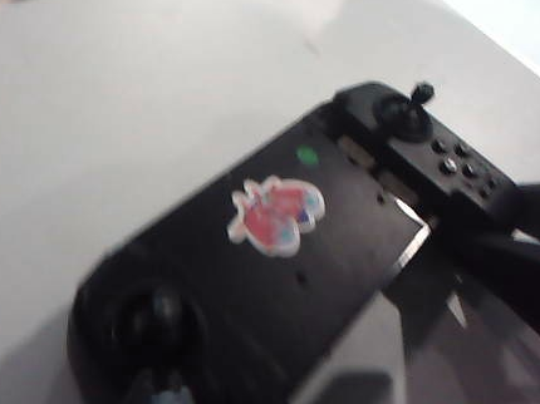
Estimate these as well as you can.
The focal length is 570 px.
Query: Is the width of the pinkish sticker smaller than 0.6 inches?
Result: No
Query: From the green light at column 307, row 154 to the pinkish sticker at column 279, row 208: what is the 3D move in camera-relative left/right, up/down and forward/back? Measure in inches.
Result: Left: 0.6 inches; down: 0.9 inches; back: 1.0 inches
